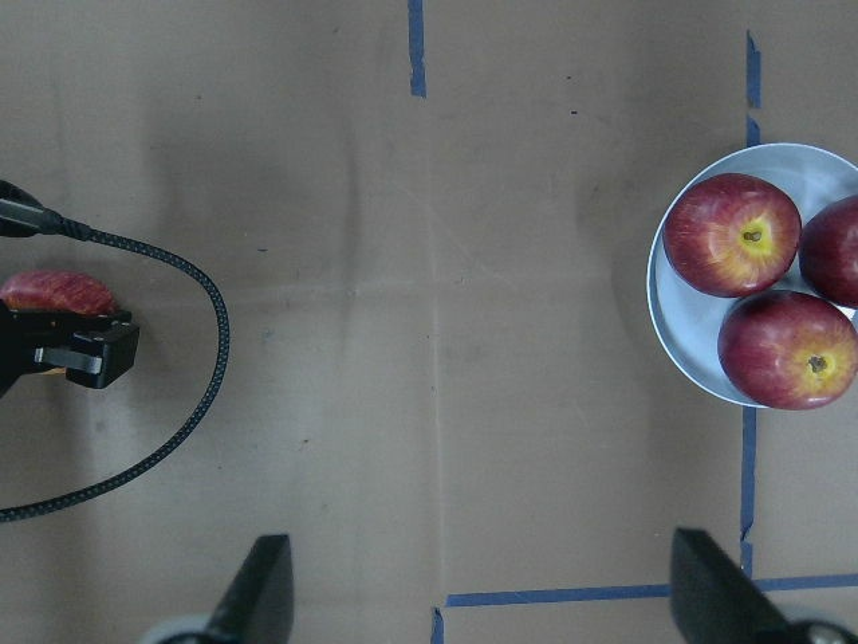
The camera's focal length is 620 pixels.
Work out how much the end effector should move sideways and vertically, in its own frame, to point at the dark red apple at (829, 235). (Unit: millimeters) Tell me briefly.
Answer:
Move 242 millimeters right and 91 millimeters up.
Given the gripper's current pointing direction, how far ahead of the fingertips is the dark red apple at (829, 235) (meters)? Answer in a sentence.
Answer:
Along the tool axis, the dark red apple at (829, 235) sits beyond the tool tip by 0.244 meters.
